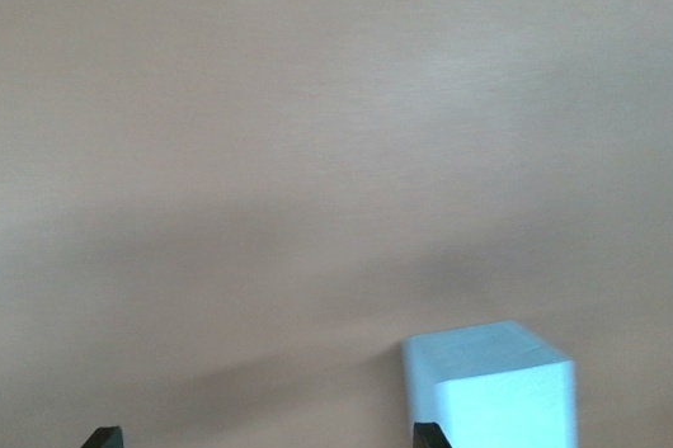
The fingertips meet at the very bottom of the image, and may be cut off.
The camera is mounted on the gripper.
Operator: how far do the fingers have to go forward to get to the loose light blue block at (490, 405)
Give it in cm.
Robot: Projected onto the approach axis, the distance from the fingertips to the loose light blue block at (490, 405) comes to 5.8 centimetres.
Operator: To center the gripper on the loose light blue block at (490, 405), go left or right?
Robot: To reach the loose light blue block at (490, 405), the hand has to go right.
